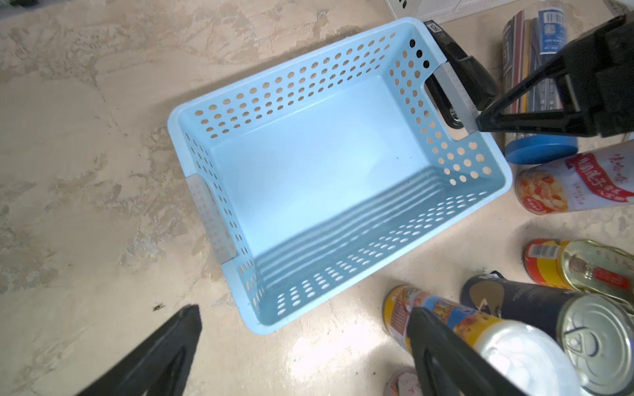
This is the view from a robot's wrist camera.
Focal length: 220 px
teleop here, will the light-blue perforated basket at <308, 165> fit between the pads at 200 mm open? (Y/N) N
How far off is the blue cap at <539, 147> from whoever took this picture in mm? 278
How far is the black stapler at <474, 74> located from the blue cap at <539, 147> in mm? 117
